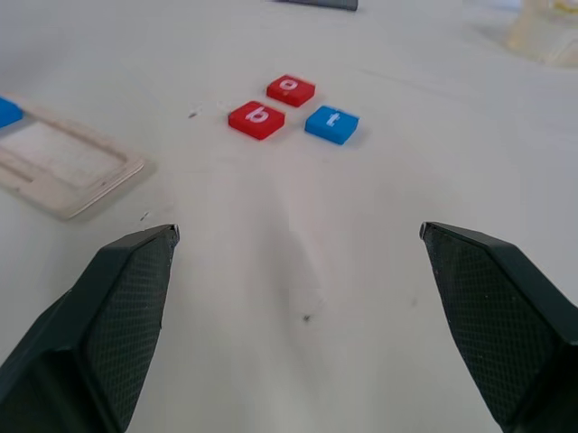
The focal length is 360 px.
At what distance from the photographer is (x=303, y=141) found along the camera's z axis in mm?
268

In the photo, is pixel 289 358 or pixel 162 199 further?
pixel 162 199

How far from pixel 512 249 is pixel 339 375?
0.298ft

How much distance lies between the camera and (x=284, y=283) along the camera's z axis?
17.3 cm

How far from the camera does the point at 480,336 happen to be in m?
0.075

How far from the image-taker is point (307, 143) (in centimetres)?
26.6

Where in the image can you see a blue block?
(7, 111)

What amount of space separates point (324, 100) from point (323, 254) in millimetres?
176

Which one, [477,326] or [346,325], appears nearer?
[477,326]

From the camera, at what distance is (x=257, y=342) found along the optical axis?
0.493 feet

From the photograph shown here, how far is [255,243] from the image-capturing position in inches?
7.49

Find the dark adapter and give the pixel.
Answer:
(317, 3)

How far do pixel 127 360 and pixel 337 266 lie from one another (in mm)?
126

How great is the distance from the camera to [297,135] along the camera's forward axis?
27.3 centimetres

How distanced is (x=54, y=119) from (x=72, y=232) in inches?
4.35

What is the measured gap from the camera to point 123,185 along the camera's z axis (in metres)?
0.214

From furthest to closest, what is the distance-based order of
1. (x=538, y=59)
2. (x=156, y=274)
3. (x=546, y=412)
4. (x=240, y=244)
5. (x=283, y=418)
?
(x=538, y=59), (x=240, y=244), (x=283, y=418), (x=156, y=274), (x=546, y=412)

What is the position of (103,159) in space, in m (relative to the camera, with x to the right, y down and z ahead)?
(-0.114, -0.036, 0.224)

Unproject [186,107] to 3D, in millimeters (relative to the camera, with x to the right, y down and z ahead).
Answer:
(-77, -86, 282)
